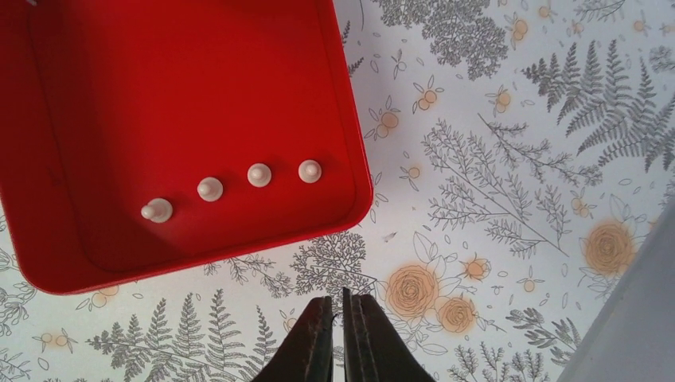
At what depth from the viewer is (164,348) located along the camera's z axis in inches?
9.04

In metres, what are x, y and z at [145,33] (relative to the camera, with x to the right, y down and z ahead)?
(-0.129, -0.107, 0.226)

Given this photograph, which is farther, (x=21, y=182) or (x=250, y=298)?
(x=250, y=298)

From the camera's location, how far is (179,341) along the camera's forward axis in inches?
9.10

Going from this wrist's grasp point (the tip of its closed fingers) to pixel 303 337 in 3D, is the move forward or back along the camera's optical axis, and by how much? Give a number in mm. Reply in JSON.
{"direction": "back", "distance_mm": 27}

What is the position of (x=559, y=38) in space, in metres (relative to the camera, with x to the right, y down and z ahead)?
(0.179, -0.126, 0.273)

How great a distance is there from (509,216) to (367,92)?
14.7cm

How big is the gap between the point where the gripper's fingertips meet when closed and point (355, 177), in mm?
146

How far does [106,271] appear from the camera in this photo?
0.724 ft

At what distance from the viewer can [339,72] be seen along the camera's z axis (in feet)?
0.70

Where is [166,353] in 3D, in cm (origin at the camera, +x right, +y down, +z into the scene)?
(-11.7, 10.8, 23.0)

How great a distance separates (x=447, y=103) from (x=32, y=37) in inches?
11.11

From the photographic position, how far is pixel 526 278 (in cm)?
27.0

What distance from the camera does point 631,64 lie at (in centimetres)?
28.4

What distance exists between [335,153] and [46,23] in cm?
20.3

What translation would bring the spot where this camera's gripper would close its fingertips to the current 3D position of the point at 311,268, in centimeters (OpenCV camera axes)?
(-2.2, 1.9, 14.9)

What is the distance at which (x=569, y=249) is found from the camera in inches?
10.86

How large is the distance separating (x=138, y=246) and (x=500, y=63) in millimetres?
296

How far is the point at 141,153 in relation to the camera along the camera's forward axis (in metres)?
0.22

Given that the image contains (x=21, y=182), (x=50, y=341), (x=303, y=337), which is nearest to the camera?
(x=303, y=337)

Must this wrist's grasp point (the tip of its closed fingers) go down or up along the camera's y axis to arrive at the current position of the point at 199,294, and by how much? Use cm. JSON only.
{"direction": "down", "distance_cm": 3.5}

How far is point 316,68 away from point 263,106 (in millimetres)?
46

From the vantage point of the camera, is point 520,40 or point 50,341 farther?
point 520,40

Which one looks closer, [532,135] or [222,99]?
[222,99]

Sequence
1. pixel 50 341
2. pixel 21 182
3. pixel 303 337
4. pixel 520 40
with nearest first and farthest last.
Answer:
pixel 303 337
pixel 21 182
pixel 50 341
pixel 520 40

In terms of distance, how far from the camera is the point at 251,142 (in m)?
0.23

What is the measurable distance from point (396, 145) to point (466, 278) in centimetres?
11.6
